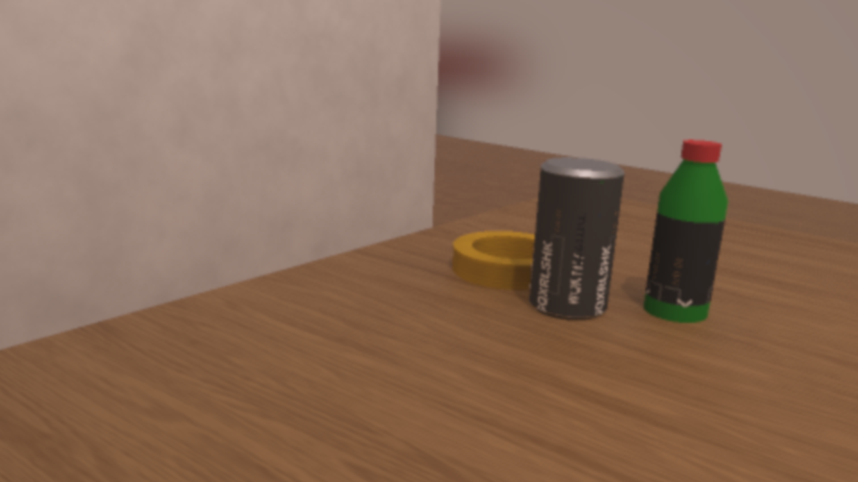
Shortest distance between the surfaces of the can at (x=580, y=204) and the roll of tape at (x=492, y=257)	0.5 in
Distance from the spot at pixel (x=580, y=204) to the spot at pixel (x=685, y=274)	4.2 in
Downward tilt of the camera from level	16 deg
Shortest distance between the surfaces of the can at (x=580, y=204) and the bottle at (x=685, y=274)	1.3 in
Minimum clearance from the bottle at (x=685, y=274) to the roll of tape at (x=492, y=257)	3.2 in
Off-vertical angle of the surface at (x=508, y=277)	0 deg
